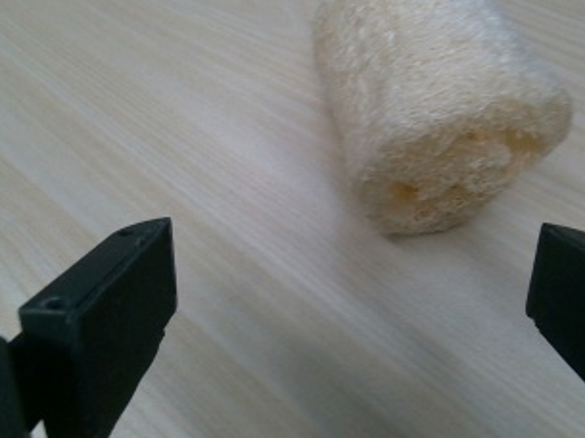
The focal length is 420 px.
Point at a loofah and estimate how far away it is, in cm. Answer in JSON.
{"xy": [436, 102], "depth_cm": 10.0}
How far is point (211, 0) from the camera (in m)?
0.21
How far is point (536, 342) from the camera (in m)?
0.13
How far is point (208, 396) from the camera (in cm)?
12.4
